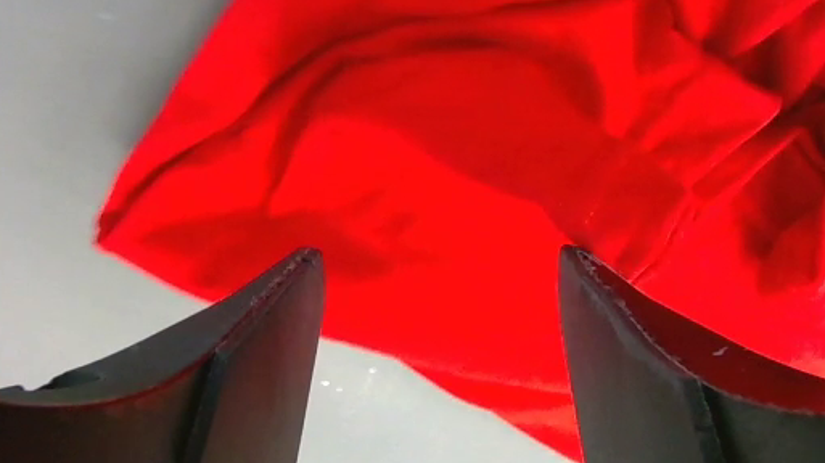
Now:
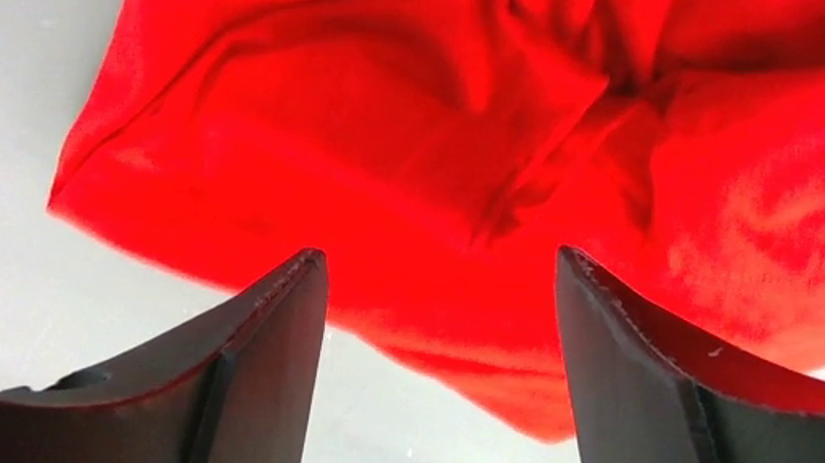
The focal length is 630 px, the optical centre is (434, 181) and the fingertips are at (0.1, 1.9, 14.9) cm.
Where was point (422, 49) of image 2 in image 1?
[558, 69]
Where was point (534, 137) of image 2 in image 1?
[686, 160]
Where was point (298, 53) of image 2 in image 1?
[420, 68]
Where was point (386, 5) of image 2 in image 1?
[525, 23]
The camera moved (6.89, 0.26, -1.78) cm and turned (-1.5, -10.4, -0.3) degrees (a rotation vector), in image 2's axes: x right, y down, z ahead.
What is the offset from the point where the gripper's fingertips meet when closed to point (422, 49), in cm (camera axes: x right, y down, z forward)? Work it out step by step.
Same point in image 1: (558, 69)
Lens distortion: small
Corrected for the turn = (558, 69) rotated by (1.5, 10.4, 0.3) degrees = (684, 46)
Shift in x = 684 − 422 = 262 px
Pixels from centre = 684 − 434 = 250 px
Depth = (focal length × move right − pixels from centre × move ahead) / shift = (630 × 6.89 − 250 × (-1.78)) / 262 = (4340.7 − (-445)) / 262 = 4785.7 / 262 = 18.3 cm
Right of the camera = (x − centre x) × depth / focal length = (422 − 434) × 18.3 / 630 = -0.3 cm
Down from the camera = (y − centre y) × depth / focal length = (49 − 181) × 18.3 / 630 = -3.8 cm
From the fingertips = (right, down, depth) − fingertips = (-0.3, -3.8, 18.3) − (0.1, 1.9, 14.9) = (-0.4, -5.7, 3.4) cm
Between the fingers? no
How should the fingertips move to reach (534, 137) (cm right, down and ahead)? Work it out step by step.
Same point in image 1: (686, 160)
Lens distortion: small
Corrected for the turn = (686, 160) rotated by (1.5, 10.4, 0.3) degrees = (831, 142)
Shift in x = 831 − 534 = 297 px
Pixels from centre = 831 − 434 = 397 px
Depth = (focal length × move right − pixels from centre × move ahead) / shift = (630 × 6.89 − 397 × (-1.78)) / 297 = (4340.7 − (-706.66)) / 297 = 5047.36 / 297 = 17.0 cm
Right of the camera = (x − centre x) × depth / focal length = (534 − 434) × 17.0 / 630 = 2.7 cm
Down from the camera = (y − centre y) × depth / focal length = (137 − 181) × 17.0 / 630 = -1.2 cm
From the fingertips = (right, down, depth) − fingertips = (2.7, -1.2, 17.0) − (0.1, 1.9, 14.9) = (2.6, -3.1, 2.1) cm
Between the fingers? no
